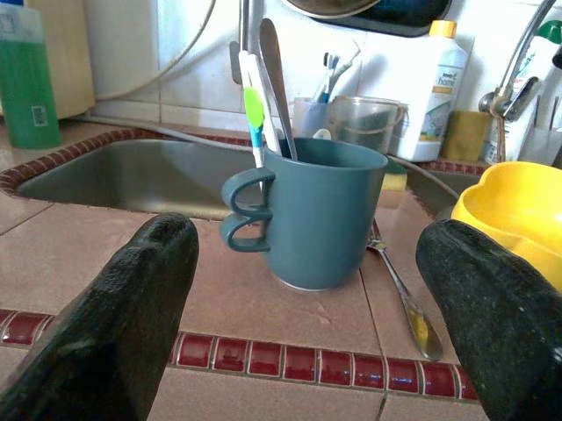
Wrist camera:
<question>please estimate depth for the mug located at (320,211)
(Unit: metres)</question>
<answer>Its depth is about 0.220 m.</answer>
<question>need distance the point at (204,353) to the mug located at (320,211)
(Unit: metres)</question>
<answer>That's roughly 0.108 m.</answer>
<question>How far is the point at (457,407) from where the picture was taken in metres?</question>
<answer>I'd estimate 0.195 m.</answer>
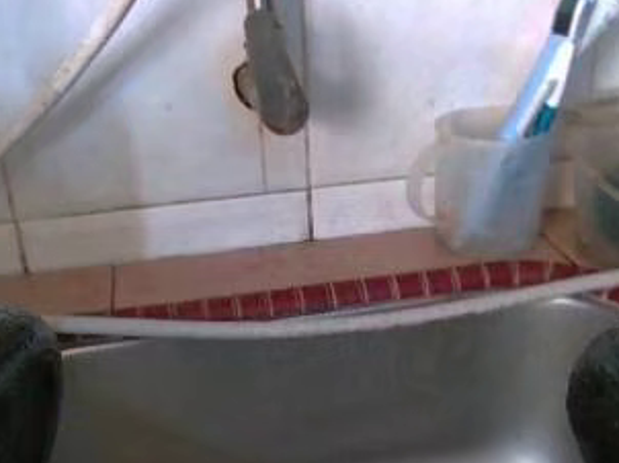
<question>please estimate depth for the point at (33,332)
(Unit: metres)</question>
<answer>Its depth is about 0.093 m.</answer>
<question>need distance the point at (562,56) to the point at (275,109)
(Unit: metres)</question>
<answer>That's roughly 0.158 m.</answer>
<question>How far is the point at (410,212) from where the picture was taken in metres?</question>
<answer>I'd estimate 0.563 m.</answer>
